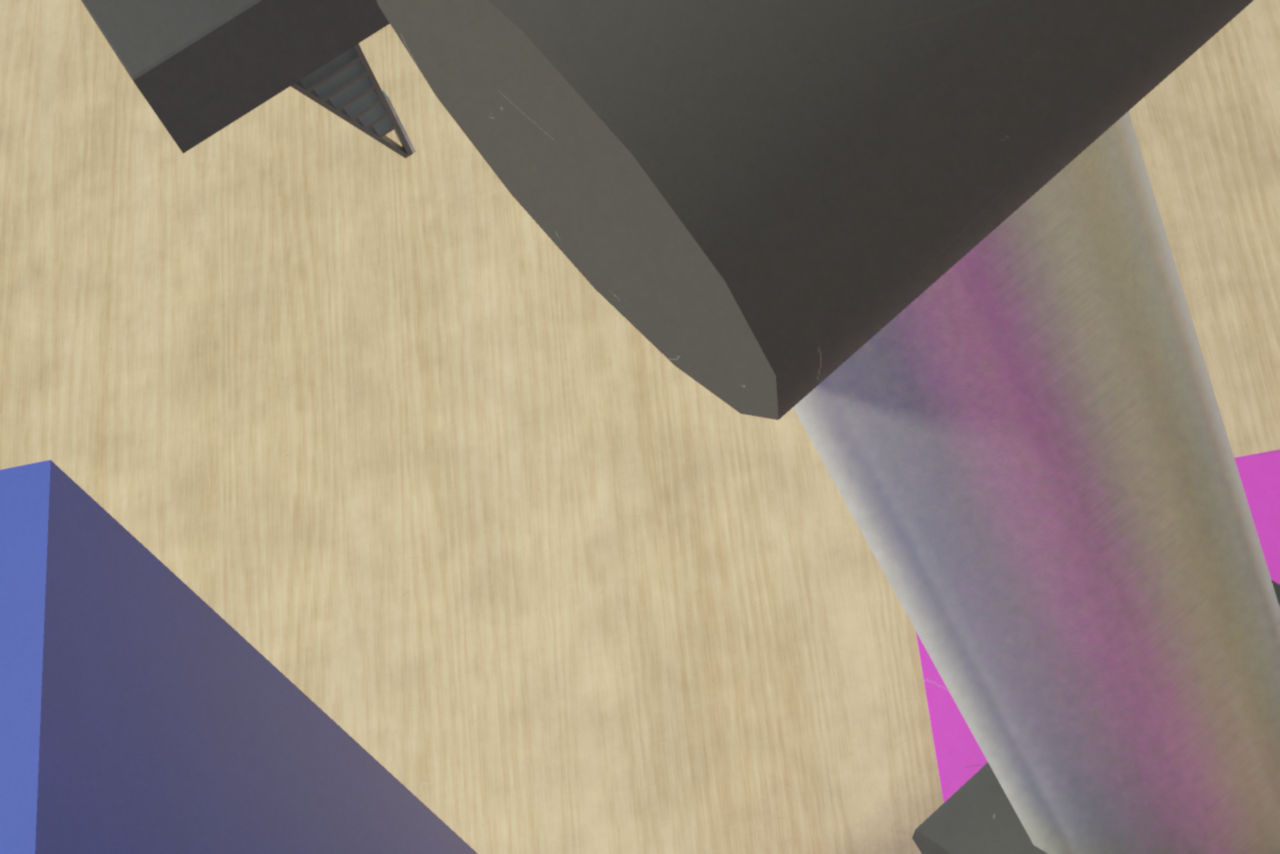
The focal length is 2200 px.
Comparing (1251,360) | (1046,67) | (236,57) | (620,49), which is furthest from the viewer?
(1251,360)

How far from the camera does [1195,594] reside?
444 mm

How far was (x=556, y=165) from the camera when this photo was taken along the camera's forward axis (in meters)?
0.34

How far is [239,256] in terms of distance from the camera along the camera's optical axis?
1.95 m

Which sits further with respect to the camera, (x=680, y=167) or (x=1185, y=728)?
(x=1185, y=728)

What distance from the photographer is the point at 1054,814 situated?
1.666ft

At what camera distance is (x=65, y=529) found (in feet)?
2.54

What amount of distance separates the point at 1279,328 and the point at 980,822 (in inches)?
47.82

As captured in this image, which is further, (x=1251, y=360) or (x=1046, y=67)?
(x=1251, y=360)

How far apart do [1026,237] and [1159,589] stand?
0.11 m

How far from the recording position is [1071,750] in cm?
47.6

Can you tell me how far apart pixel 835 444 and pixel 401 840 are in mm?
725

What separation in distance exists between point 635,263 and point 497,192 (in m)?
1.59

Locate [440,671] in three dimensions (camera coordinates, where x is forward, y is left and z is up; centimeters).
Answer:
(172.6, 15.7, -19.2)

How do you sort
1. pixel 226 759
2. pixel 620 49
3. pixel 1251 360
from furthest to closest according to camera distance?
pixel 1251 360
pixel 226 759
pixel 620 49

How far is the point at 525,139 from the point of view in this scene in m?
0.35

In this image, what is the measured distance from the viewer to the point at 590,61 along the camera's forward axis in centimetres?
29.5

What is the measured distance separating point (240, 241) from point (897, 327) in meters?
1.65

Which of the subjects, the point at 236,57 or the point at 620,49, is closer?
the point at 620,49

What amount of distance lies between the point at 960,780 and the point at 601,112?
1.802ft

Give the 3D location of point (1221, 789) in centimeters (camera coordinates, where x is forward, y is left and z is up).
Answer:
(49.7, -13.1, -8.2)

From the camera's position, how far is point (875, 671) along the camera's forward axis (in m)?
1.64

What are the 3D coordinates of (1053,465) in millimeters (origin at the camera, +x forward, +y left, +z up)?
(395, -74, -7)
